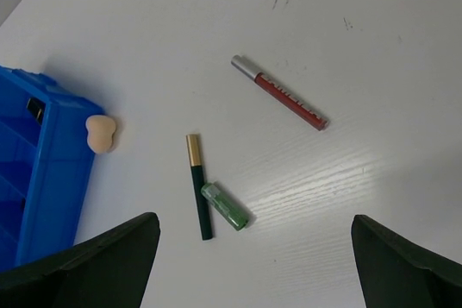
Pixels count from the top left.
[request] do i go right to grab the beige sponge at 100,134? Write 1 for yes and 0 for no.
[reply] 0
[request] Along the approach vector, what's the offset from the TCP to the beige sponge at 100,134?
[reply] Approx. 269 millimeters
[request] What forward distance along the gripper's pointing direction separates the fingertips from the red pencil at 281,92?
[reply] Approx. 213 millimeters
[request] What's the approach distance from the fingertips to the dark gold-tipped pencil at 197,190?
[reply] Approx. 173 millimeters
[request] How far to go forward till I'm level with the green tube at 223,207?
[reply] Approx. 144 millimeters
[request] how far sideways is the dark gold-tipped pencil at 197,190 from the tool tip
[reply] Left 80 millimeters
